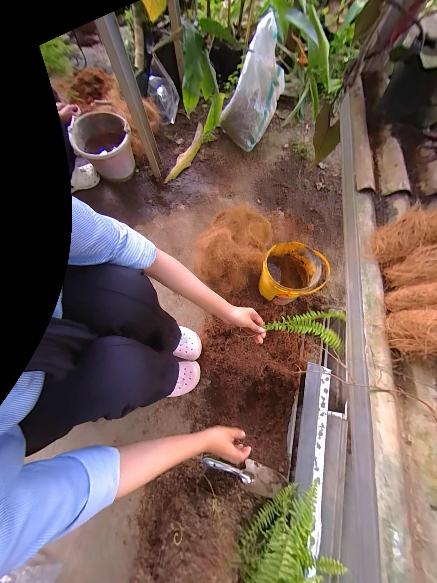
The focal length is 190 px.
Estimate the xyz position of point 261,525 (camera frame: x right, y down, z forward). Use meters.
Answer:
(0.117, 0.640, 0.528)

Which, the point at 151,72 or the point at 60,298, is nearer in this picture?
the point at 60,298

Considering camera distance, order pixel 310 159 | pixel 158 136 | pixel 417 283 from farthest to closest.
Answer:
pixel 158 136 → pixel 310 159 → pixel 417 283

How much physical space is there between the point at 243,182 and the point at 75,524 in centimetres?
122.7

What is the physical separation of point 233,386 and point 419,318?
0.531 metres

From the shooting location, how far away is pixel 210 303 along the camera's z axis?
1.573ft

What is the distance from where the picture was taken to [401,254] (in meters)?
0.356

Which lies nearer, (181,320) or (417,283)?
(417,283)

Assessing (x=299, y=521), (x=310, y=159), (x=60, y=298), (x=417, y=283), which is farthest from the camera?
(x=310, y=159)

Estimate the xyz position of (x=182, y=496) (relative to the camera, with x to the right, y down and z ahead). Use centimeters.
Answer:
(-10.2, 58.2, 54.9)

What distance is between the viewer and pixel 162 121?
3.974 ft

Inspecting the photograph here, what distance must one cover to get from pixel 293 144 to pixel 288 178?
0.698 ft

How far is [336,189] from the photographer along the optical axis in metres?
0.989

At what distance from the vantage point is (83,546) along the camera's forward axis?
0.597 meters

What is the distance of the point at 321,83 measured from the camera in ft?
3.667

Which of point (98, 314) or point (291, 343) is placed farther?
point (291, 343)

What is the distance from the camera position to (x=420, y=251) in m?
0.342

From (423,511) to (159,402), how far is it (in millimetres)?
663

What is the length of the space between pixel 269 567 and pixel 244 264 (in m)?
0.741

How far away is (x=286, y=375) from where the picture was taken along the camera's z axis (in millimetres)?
652

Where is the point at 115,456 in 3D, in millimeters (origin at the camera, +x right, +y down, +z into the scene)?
(-177, 283, 331)

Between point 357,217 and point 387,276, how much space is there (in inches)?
6.10

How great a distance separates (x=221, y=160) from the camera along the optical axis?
107.7 cm
